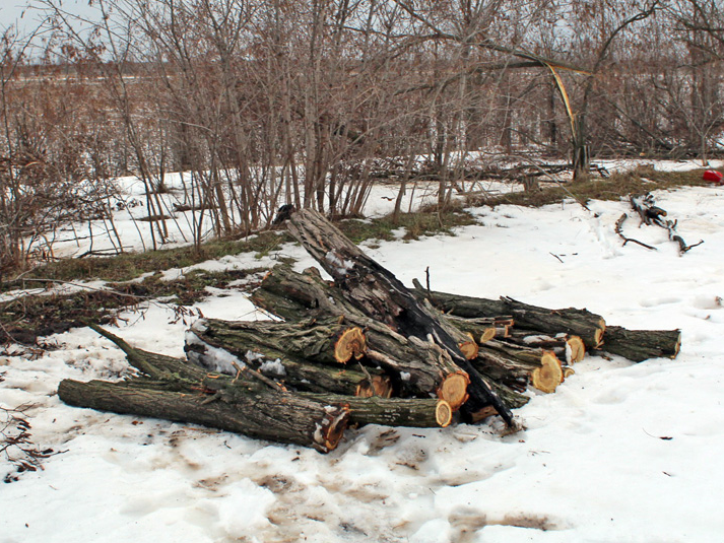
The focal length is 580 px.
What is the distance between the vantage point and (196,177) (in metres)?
8.54

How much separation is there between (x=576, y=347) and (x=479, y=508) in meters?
2.05

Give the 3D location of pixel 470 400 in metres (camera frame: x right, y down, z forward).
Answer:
(0.65, 0.77, 3.43)

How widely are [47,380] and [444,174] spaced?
694 cm

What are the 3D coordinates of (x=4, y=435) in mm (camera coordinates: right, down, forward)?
(-2084, 959, 3333)

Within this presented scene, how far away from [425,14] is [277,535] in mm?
9054

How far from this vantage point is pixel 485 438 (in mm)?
3256

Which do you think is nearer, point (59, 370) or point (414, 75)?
point (59, 370)

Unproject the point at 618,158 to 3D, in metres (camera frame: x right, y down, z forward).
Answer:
(7.09, -3.11, 15.98)

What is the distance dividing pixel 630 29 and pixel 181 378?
58.3 ft

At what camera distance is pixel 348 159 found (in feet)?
29.1

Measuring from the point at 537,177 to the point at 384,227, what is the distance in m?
5.29

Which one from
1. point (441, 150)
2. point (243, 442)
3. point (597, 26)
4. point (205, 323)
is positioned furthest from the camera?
point (597, 26)

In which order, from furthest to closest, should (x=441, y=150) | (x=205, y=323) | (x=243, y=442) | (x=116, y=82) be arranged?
(x=441, y=150)
(x=116, y=82)
(x=205, y=323)
(x=243, y=442)

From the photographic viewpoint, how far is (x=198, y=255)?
25.4 feet

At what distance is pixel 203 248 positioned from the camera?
8.00 meters

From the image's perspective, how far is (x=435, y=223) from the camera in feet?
31.6

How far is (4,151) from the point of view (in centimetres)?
766

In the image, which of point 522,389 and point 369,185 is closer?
point 522,389

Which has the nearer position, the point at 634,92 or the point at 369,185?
the point at 369,185

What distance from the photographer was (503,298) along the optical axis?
4.74 meters

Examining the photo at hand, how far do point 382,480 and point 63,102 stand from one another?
8816mm

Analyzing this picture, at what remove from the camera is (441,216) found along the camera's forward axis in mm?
9931
